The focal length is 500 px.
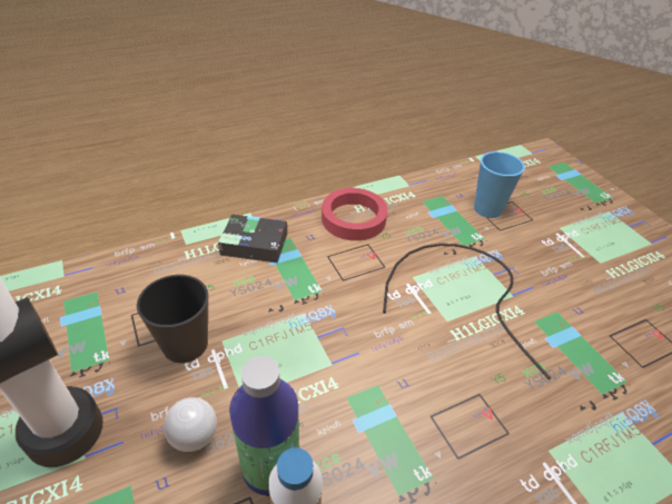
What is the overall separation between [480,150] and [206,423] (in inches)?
84.79

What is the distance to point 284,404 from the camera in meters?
0.415

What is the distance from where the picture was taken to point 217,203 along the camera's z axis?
6.636 feet

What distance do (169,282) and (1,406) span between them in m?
0.221

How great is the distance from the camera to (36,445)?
1.600 ft

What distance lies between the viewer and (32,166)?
2153 millimetres

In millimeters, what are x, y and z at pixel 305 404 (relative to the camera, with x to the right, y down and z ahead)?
(-34, 172, 569)

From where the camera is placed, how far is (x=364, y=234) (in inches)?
30.03

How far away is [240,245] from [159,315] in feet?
0.526

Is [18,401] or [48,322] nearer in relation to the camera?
[18,401]

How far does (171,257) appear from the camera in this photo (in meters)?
0.729

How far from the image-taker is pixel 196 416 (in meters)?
0.499

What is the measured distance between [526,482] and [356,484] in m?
0.175

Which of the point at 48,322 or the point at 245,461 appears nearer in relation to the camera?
the point at 245,461

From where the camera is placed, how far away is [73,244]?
1.819 meters

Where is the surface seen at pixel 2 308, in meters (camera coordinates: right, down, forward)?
(-0.261, 0.044, 0.394)
